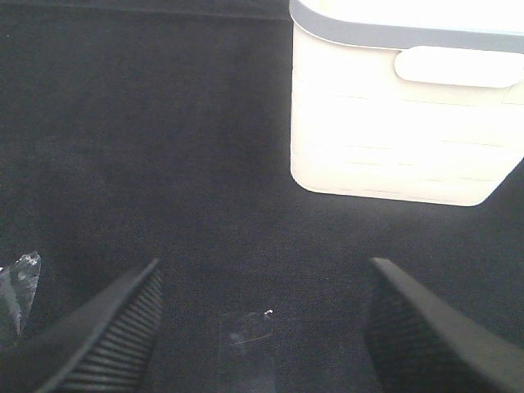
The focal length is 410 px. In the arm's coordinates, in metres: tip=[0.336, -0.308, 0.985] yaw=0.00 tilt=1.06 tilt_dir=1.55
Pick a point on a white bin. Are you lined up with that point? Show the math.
White bin: pixel (401, 123)
Where the gripper would land if lowered straight down: below the picture
Offset right in the picture ≈ 0.125 m
Offset up in the picture ≈ 0.203 m
Picture right, in the arm's axes = (cos(yaw), sin(yaw)) = (cos(0.00), sin(0.00)) = (1.000, 0.000)
Picture up, in the arm's axes = (-sin(yaw), cos(yaw)) = (0.000, 1.000)
Move = offset right × picture right + offset up × picture up = 0.125 × (1.000, 0.000) + 0.203 × (0.000, 1.000) = (0.125, 0.203) m
Target = tip + move = (0.336, -0.308) + (0.125, 0.203) = (0.461, -0.105) m
Length of the move = √(0.125² + 0.203²) = 0.238 m
Lined up (within 0.02 m)? 0.238 ≥ 0.02, so no
